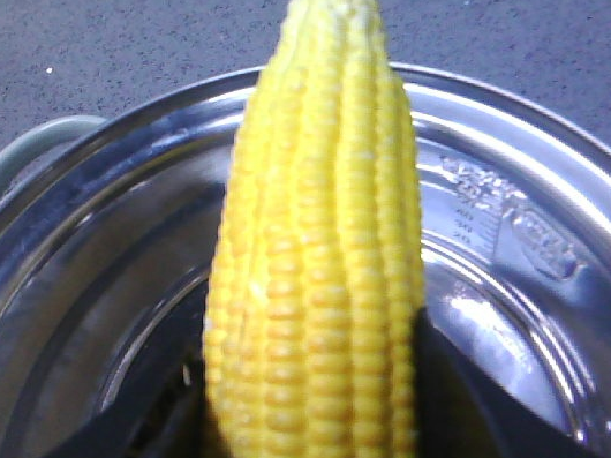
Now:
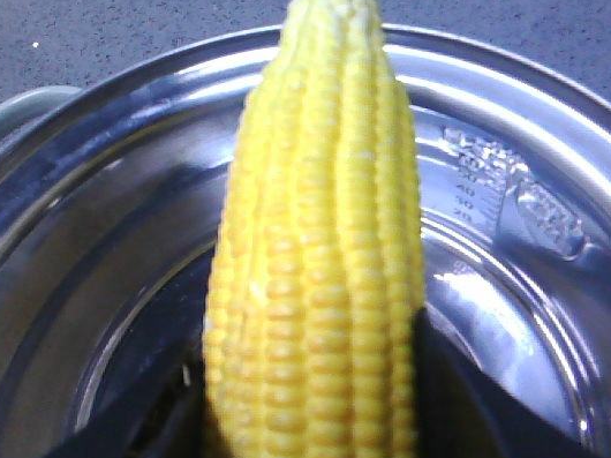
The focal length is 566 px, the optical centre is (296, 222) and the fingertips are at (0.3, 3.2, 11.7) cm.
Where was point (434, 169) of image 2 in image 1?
[434, 193]
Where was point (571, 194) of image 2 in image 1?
[562, 220]
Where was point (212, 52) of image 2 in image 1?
[225, 86]
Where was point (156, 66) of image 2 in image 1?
[174, 99]
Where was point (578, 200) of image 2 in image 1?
[568, 226]
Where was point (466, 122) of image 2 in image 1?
[464, 153]
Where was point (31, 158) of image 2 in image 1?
[59, 184]
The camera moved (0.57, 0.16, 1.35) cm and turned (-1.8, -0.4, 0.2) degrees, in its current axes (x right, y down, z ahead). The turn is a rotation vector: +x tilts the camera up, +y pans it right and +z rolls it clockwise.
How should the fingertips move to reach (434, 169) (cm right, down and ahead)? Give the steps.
Same point in image 1: (434, 193)
Lens distortion: small
Corrected for the turn = (434, 193) rotated by (1.8, 0.4, -0.2) degrees = (438, 175)
Disparity in y = 175 - 169 = 6 px, too small to triangulate
Depth ≈ 18.7 cm
Right of the camera = (x - centre x) · depth / focal length = (434 - 296) · 18.7 / 566 = 4.6 cm
Down from the camera = (y - centre y) · depth / focal length = (169 - 222) · 18.7 / 566 = -1.8 cm
From the fingertips = (right, down, depth) - fingertips = (4.6, -1.8, 18.7) - (0.3, 3.2, 11.7) = (4.3, -5.0, 7.0) cm
Between the fingers? no
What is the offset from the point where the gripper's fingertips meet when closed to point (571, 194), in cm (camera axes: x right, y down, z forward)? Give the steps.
Same point in image 1: (562, 220)
Lens distortion: small
Corrected for the turn = (562, 220) rotated by (1.8, 0.4, -0.2) degrees = (567, 201)
Disparity in y = 201 - 194 = 7 px, too small to triangulate
Depth ≈ 16.0 cm
Right of the camera = (x - centre x) · depth / focal length = (571 - 296) · 16.0 / 566 = 7.8 cm
Down from the camera = (y - centre y) · depth / focal length = (194 - 222) · 16.0 / 566 = -0.8 cm
From the fingertips = (right, down, depth) - fingertips = (7.8, -0.8, 16.0) - (0.3, 3.2, 11.7) = (7.5, -4.0, 4.3) cm
Between the fingers? no
